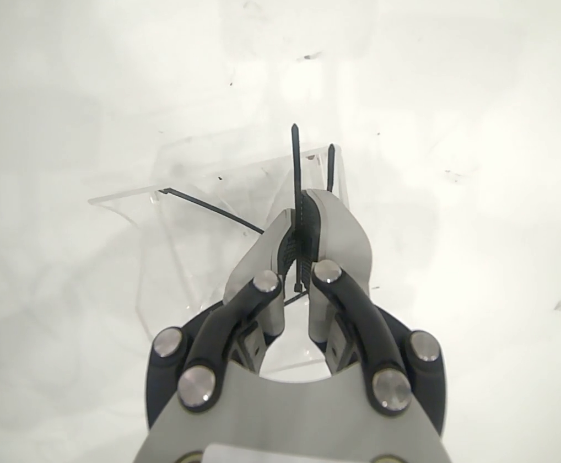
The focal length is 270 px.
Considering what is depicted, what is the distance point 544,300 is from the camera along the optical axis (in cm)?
16.0

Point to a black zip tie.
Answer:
[295,155]

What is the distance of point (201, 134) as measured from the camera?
0.389 ft

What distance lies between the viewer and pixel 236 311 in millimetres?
78

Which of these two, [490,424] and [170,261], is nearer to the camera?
[170,261]

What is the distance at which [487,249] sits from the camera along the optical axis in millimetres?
145

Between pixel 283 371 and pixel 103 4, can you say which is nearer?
pixel 103 4

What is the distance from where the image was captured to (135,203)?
12.9cm

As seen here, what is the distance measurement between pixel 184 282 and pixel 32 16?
5.57 inches

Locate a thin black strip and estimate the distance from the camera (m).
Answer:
[213,208], 0.130 m

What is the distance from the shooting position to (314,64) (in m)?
0.110

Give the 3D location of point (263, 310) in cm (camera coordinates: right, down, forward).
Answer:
(-0.4, 2.4, 8.2)

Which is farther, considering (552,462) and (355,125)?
(552,462)

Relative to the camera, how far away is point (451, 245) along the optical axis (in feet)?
0.470

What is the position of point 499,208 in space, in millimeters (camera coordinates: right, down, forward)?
(120, -12, 137)

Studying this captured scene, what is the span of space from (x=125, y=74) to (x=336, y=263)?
120 millimetres

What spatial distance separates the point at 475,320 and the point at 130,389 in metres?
0.222

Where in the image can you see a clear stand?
[184, 216]

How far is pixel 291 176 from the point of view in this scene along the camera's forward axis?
0.417 feet

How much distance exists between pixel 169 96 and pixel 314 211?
0.082 metres
